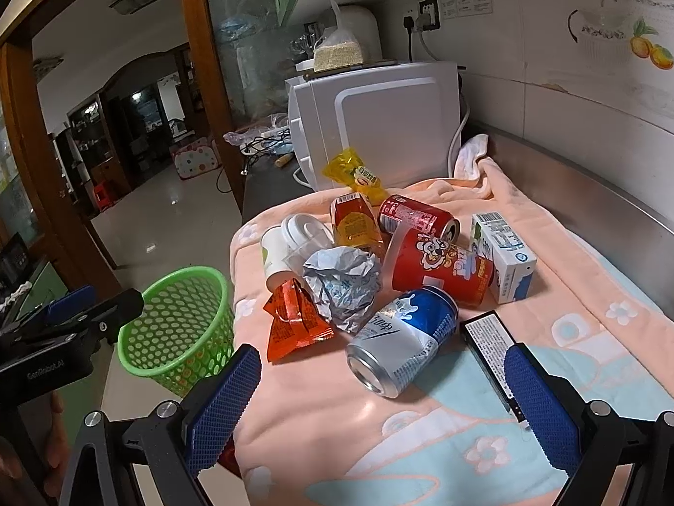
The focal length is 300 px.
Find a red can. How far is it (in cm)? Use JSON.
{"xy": [419, 258], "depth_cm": 32.5}
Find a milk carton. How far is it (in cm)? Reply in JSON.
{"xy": [493, 239], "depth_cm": 34.0}
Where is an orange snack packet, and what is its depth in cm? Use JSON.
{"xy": [297, 327], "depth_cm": 31.1}
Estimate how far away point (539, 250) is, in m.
0.393
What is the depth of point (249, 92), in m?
1.062
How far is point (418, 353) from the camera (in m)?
0.255
